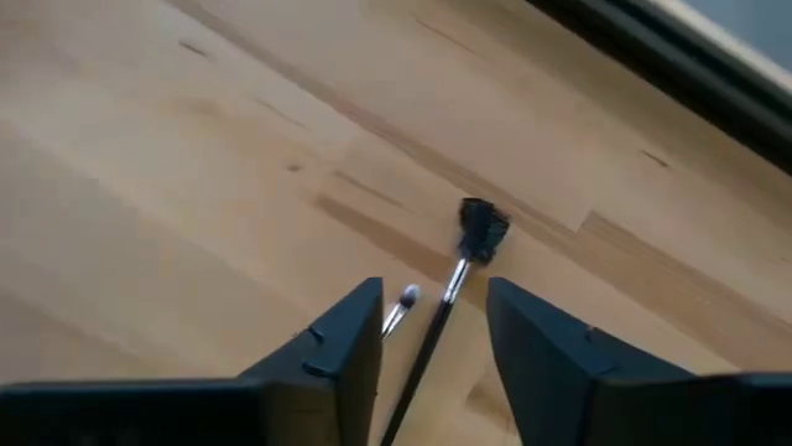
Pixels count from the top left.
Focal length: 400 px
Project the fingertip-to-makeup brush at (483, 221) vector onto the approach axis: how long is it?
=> Still 8.2 centimeters.
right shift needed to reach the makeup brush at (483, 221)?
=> Yes
